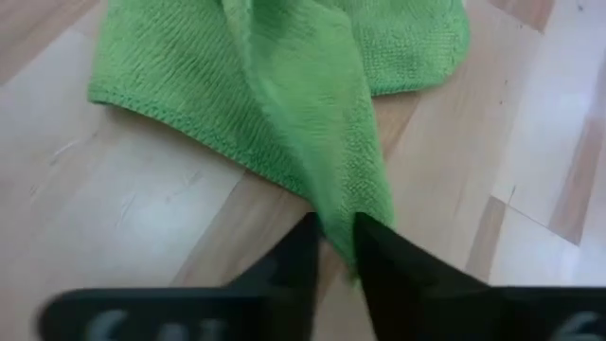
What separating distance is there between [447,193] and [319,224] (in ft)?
0.178

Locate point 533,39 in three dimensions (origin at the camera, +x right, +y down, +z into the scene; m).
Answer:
(0.112, -0.066, 0.149)

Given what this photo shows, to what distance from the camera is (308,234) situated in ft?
0.283

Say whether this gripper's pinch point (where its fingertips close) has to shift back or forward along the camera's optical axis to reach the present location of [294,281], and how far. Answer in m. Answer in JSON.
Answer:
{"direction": "back", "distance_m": 0.049}

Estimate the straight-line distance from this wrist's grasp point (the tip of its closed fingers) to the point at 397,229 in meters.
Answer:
0.023

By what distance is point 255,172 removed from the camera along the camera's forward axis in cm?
10.7

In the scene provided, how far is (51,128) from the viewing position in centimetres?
10.0

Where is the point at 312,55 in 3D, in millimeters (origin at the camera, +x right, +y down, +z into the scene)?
(3, -44, 115)

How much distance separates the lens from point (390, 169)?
0.386ft

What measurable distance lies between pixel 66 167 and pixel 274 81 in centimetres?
7.4

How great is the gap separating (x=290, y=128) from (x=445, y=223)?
0.067 m

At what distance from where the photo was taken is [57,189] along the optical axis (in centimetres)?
9.5

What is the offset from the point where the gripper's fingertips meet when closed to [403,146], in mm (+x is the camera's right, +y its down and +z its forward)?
(29, -30, 11)

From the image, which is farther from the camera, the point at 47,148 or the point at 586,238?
the point at 586,238

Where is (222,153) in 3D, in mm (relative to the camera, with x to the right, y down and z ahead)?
(-29, -7, 106)

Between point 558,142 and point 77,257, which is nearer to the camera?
point 77,257

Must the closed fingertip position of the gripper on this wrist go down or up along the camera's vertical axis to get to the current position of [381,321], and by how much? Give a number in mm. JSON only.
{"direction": "down", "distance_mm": 19}

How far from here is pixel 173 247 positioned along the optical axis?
0.097 metres

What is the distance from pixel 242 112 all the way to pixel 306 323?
2.84 inches

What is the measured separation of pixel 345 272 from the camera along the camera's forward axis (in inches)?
4.11

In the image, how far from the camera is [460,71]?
13.6 centimetres

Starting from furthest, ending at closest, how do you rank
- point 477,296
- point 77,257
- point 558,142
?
1. point 558,142
2. point 77,257
3. point 477,296

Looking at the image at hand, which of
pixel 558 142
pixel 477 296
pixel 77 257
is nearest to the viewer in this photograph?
pixel 477 296

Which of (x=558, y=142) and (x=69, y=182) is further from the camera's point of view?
(x=558, y=142)

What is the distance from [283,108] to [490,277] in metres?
0.097

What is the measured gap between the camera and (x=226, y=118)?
0.353 feet
